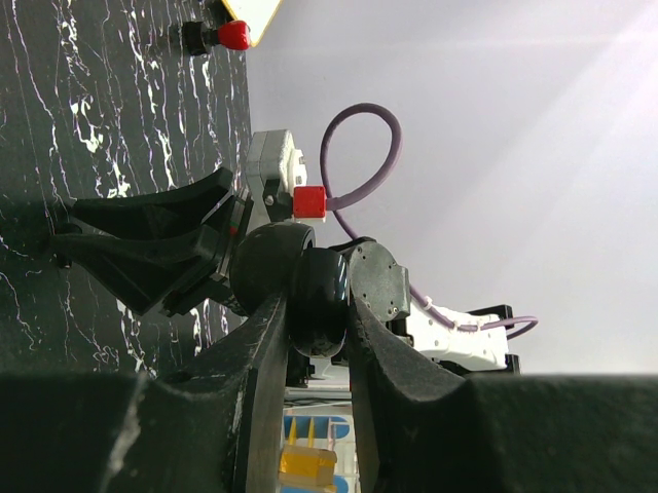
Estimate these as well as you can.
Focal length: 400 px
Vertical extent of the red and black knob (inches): 3.0
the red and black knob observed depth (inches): 20.1
